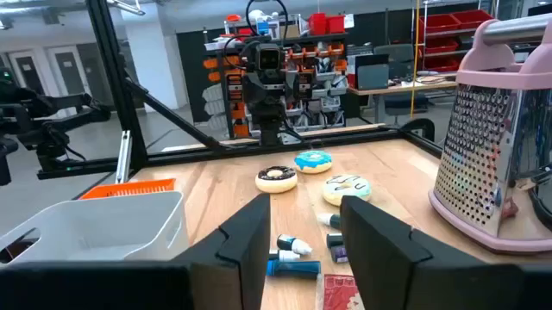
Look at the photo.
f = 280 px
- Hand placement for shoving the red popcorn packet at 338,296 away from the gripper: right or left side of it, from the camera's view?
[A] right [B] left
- [B] left
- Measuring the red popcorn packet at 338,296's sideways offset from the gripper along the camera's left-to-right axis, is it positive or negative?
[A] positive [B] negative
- [A] positive
